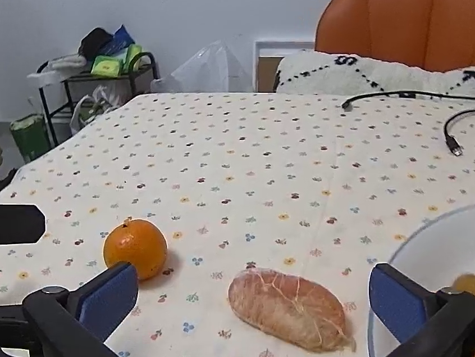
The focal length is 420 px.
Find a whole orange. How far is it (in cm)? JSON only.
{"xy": [136, 243], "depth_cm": 25.8}
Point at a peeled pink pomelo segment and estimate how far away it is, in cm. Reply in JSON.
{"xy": [289, 306], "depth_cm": 22.0}
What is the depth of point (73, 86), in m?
2.08
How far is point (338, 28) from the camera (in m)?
0.90
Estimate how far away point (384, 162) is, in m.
0.38
